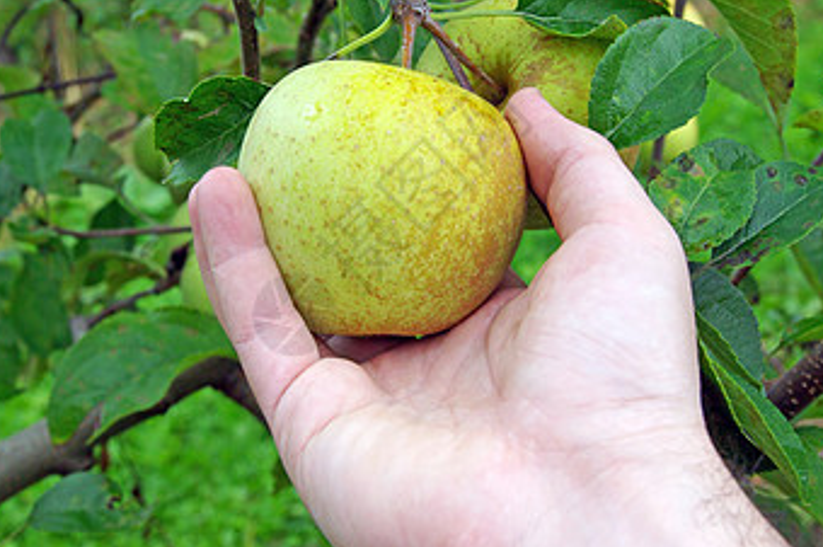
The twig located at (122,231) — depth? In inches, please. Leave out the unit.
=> 22.5
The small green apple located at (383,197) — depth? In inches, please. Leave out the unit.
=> 13.9
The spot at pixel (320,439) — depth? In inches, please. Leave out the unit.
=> 14.7
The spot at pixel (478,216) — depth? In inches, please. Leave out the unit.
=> 14.4
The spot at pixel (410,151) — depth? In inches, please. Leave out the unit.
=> 14.0
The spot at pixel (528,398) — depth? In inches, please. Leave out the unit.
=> 14.2
